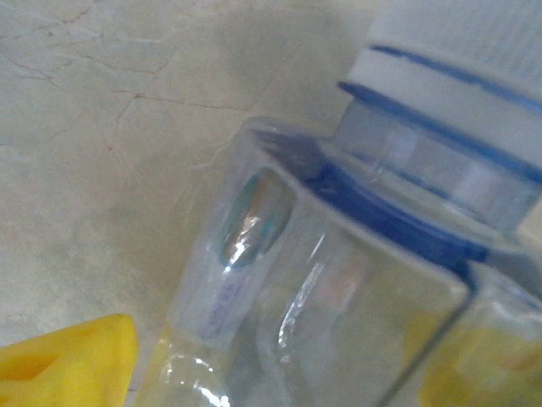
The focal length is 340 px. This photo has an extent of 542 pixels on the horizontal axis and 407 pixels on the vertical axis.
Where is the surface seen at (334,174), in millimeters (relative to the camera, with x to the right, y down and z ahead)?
(14, -6, 74)

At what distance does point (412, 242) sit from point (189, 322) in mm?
59

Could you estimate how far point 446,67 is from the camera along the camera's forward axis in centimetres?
6.6

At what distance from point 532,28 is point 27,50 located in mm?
101

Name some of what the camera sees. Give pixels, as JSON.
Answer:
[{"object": "clear bottle", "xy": [341, 281]}]

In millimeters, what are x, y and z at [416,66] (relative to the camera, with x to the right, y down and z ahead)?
(29, -27, 67)

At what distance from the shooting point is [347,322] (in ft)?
0.243

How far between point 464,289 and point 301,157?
0.145 ft

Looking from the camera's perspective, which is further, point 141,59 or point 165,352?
point 165,352

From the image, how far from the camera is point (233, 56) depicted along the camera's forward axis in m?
0.070

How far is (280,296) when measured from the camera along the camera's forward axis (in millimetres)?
75

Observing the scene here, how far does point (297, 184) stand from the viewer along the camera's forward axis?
7.0 cm

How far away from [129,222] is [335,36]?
0.065 metres

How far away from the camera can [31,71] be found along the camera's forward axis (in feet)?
0.239

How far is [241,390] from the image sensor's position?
88 millimetres

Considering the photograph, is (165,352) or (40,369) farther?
(165,352)

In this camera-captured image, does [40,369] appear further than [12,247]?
No

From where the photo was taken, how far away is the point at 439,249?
0.247ft
